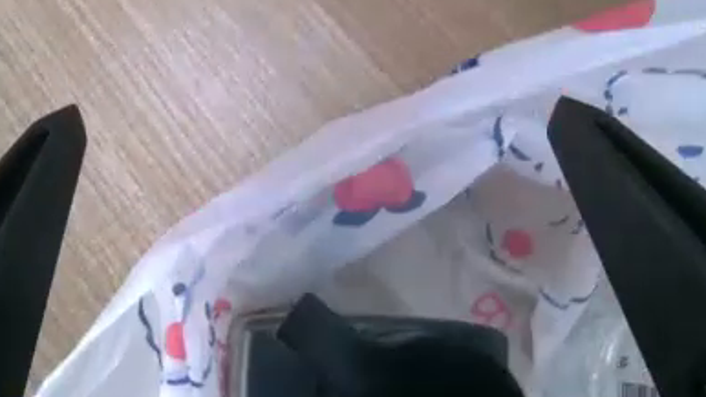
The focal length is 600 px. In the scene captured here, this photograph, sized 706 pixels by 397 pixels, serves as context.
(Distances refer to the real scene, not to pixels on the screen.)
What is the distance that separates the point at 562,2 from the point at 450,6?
54 millimetres

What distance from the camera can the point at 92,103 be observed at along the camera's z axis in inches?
8.96

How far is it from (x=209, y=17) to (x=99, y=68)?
0.05 meters

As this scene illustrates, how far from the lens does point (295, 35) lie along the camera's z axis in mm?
253

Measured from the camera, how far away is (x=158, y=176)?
0.749 feet

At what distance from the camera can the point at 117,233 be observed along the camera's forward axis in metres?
0.22

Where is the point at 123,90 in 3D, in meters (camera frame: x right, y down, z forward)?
(-0.093, -0.044, 0.231)

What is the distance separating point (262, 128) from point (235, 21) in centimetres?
5.0

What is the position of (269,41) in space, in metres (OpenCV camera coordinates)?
(-0.036, -0.067, 0.250)

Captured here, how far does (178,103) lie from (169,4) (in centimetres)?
4.5

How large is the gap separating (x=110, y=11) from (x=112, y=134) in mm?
54

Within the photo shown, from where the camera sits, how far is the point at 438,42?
0.27 m

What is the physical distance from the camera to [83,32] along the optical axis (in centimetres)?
23.2

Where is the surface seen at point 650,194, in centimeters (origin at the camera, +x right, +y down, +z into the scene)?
(4.5, -0.1, 9.9)

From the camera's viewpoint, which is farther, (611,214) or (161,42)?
(161,42)

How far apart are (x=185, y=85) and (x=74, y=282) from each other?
0.293ft

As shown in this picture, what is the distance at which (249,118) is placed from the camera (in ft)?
0.79

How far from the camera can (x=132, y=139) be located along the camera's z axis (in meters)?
0.23

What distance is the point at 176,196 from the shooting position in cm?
22.9
